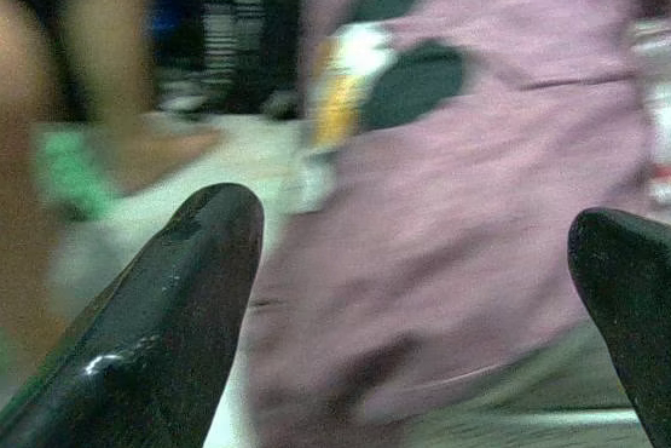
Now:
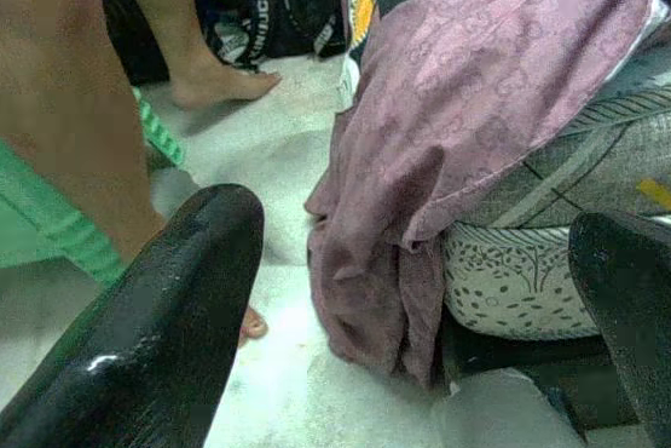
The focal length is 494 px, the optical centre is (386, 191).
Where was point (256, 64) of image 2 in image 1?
[203, 117]
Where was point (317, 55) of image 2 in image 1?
[270, 118]
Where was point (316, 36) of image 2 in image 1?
[270, 101]
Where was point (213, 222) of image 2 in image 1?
on the gripper
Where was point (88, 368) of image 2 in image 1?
on the gripper
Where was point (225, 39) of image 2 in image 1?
[173, 86]
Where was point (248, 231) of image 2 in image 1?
on the gripper
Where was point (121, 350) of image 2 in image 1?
on the gripper
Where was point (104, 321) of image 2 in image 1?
on the gripper
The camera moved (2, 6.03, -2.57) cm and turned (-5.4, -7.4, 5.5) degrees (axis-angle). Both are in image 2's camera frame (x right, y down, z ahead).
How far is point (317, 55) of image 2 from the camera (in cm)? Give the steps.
In image 1: (270, 118)
Lens distortion: small
With the camera's turn undone = (270, 118) rotated by (5.4, 7.4, -5.5) degrees = (326, 80)
Parallax in y = 80 − 55 = 25 px
Pixels from centre = 80 − 191 = -111 px
Depth = (focal length × move down − pixels from centre × move ahead) / parallax = (494 × 6.03 − (-111) × (-2.57)) / 25 = (2978.82 − 285.27) / 25 = 2693.55 / 25 = 107.7 cm
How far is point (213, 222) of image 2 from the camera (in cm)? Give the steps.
In image 1: it moves with the camera, so can't triangulate
Estimated depth ≈ 7.8 cm
